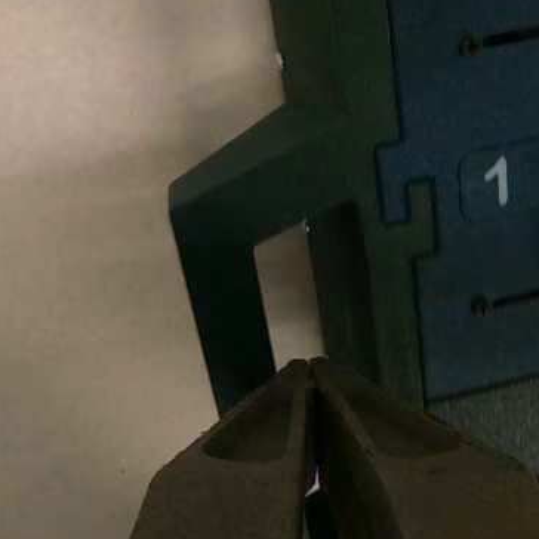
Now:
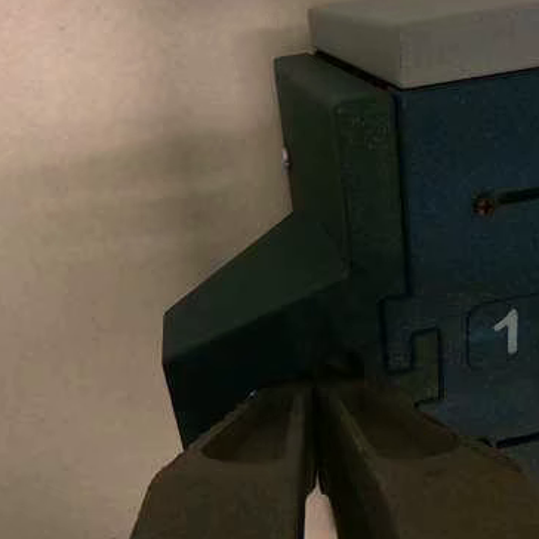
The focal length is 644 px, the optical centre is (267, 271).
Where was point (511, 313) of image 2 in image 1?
[500, 161]
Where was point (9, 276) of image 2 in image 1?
[16, 196]
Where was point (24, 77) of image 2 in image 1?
out of view
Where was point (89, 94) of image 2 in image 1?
[90, 9]
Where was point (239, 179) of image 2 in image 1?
[236, 94]
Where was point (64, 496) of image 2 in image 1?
[73, 426]
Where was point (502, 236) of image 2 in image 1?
[488, 79]
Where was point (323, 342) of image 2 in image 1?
[322, 192]
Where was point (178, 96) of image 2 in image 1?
[176, 11]
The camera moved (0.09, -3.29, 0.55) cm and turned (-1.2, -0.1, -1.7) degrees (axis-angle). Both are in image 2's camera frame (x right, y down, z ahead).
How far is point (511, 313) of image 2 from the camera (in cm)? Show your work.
Match in image 1: (500, 161)
Lens distortion: small
With the camera's turn undone = (500, 161) rotated by (1.2, 0.1, 1.7) degrees = (506, 154)
Parallax in y = 154 - 313 = -159 px
Pixels from centre = 154 - 271 = -117 px
Depth = (focal length · move down - pixels from centre · move ahead) / parallax = (644 · (-3.29) - (-117) · 0.55) / (-159) = (-2118.76 - (-64.35)) / (-159) = -2054.41 / (-159) = 12.9 cm
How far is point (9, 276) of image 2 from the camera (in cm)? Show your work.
Match in image 1: (16, 196)
Lens distortion: small
With the camera's turn undone = (16, 196) rotated by (1.2, 0.1, 1.7) degrees = (19, 175)
Parallax in y = 175 - 276 = -101 px
Pixels from centre = 175 - 271 = -96 px
Depth = (focal length · move down - pixels from centre · move ahead) / parallax = (644 · (-3.29) - (-96) · 0.55) / (-101) = (-2118.76 - (-52.8)) / (-101) = -2065.96 / (-101) = 20.5 cm
